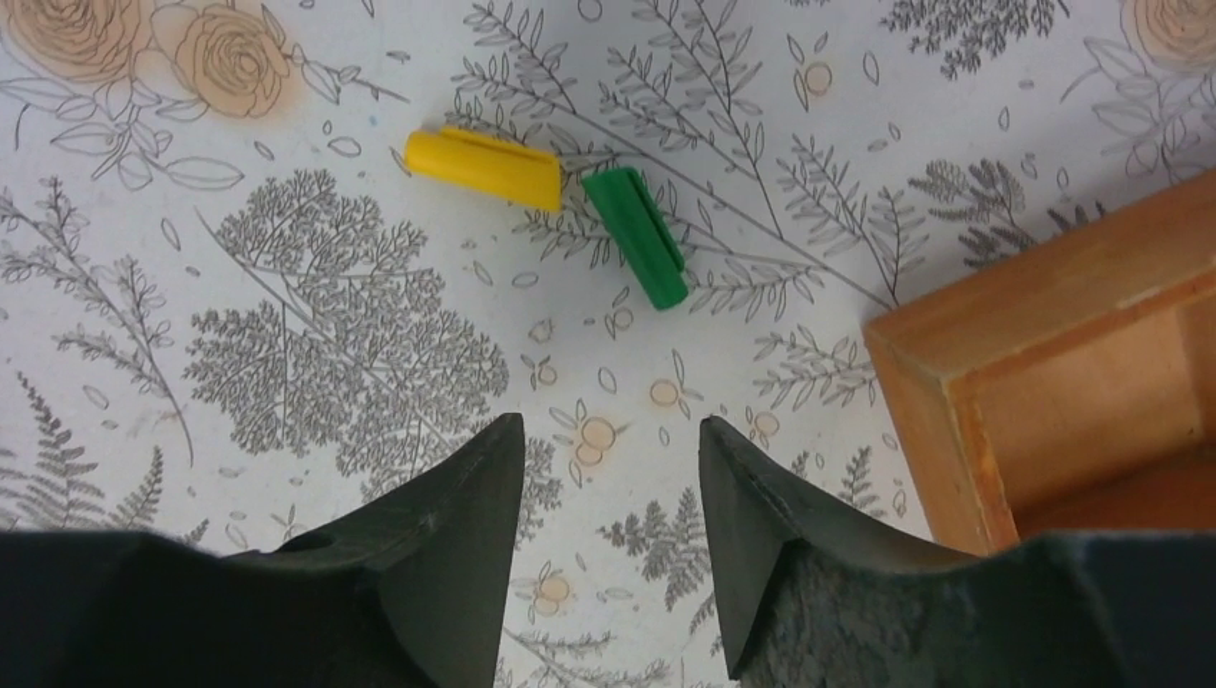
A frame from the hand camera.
If the wooden tray @ x=1066, y=440 were knocked straight sideways toward the farther of the photo's left and right edges, which edge would it head for, right or left? Answer in JSON. -> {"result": "left"}
When adding a border on one side to centre the wooden tray @ x=1066, y=440, which side is left without a border, left or right? Answer in JSON. -> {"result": "left"}
